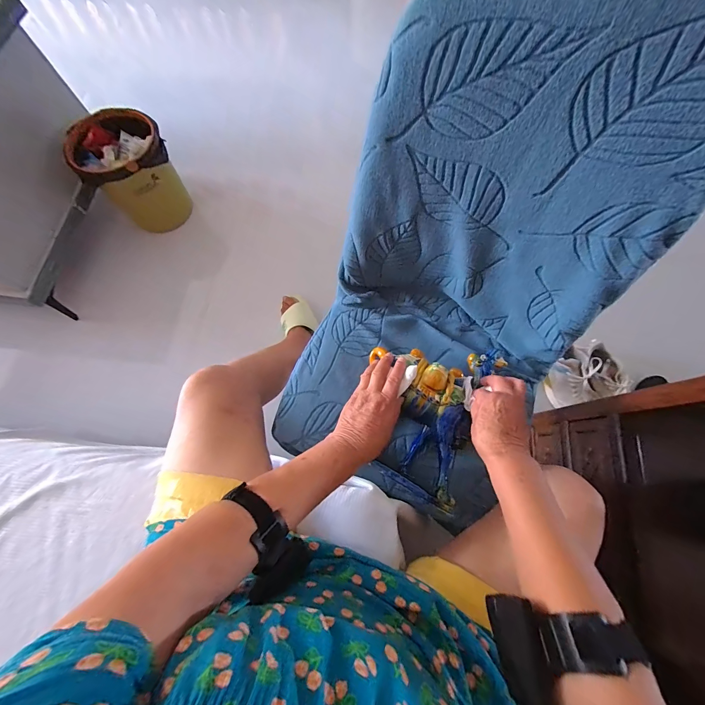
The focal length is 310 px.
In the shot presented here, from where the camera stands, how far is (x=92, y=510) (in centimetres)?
53.0

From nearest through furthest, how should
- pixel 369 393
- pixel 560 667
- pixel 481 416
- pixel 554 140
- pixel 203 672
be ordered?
pixel 203 672, pixel 560 667, pixel 554 140, pixel 481 416, pixel 369 393

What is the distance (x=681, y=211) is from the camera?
0.307 meters

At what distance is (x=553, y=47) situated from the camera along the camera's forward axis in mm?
260

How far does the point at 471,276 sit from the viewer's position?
0.491 metres

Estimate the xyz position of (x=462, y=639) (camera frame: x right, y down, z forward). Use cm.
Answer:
(11.7, 30.5, 33.3)

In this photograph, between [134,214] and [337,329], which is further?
[134,214]

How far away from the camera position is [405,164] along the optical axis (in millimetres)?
380

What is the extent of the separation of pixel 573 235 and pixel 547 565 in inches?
13.99

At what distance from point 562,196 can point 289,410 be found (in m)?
0.473

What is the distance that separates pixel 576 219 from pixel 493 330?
228 millimetres

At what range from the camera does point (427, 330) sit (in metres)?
0.570

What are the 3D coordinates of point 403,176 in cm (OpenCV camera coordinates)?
(6.5, -22.1, 39.2)

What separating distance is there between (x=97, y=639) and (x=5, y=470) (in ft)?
1.970

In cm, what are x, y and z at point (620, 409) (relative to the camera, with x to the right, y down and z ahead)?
(46.3, 9.8, 54.1)

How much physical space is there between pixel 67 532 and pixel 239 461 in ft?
1.078

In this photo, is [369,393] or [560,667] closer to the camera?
[560,667]

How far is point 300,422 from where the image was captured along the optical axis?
1.726ft

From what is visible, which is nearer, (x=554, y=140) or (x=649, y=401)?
(x=554, y=140)

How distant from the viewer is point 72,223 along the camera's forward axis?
1.049m

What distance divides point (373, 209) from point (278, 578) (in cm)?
46.5

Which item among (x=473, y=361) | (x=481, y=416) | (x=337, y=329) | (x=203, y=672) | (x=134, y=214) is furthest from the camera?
(x=134, y=214)

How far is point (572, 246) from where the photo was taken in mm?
381
